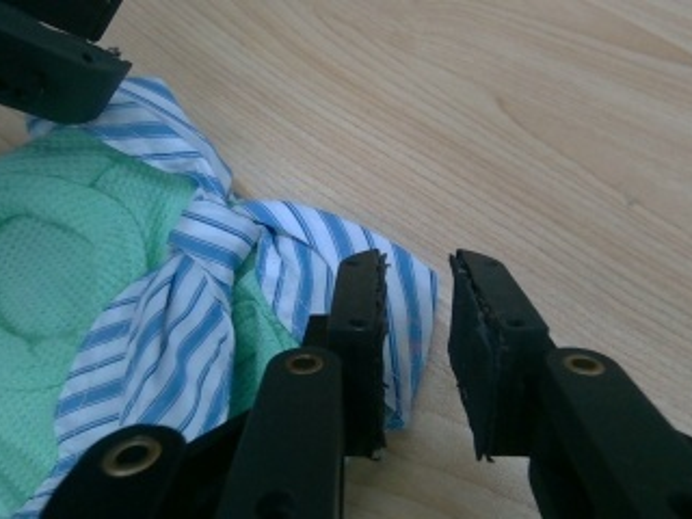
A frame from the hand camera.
### In three-dimensional space, how far apart are the spot at (318, 225) and the spot at (357, 472), in centimetres? Digits only.
6.9

### What's the distance between the spot at (513, 236) and the spot at (641, 55), in centimetres? Digits only.
8.6

### Which of the spot at (530, 355) and the spot at (513, 236) is the camera farther from?
spot at (513, 236)

### camera-to-spot at (20, 213) minus camera-to-spot at (357, 472), in centimetres? Digits only.
2.6

### which of the spot at (318, 225) and the spot at (641, 55) does the camera see from farther away
spot at (641, 55)

